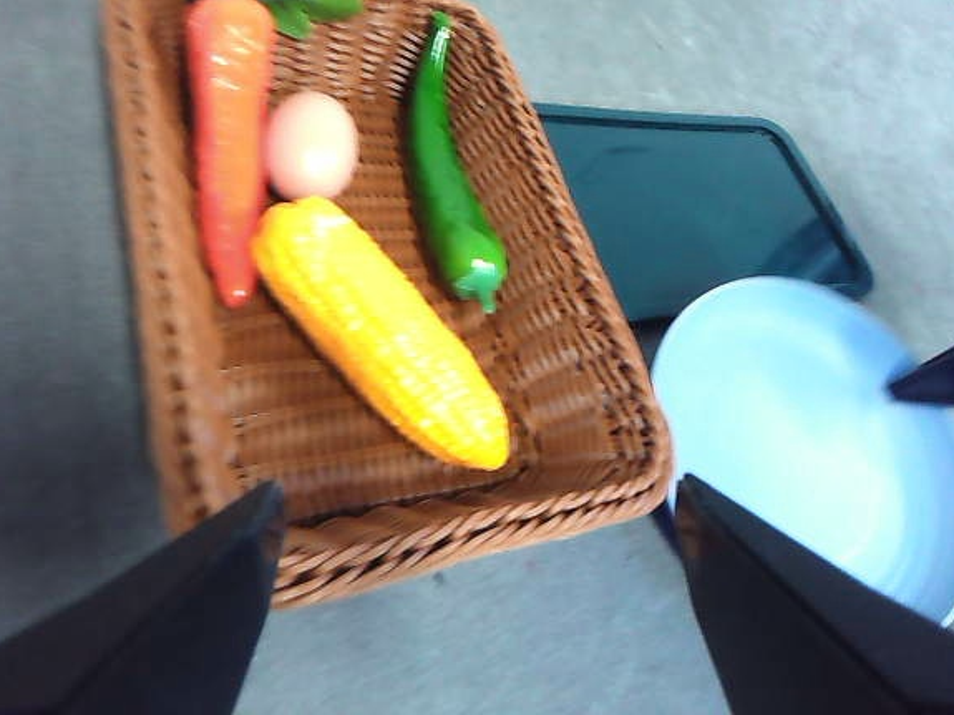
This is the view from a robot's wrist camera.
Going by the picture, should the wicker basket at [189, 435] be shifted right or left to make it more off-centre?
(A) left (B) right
A
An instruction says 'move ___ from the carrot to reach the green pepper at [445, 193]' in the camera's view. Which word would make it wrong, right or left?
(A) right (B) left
B
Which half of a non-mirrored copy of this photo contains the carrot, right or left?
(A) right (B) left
B
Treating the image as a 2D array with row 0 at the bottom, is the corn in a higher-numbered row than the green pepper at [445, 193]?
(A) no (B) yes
A
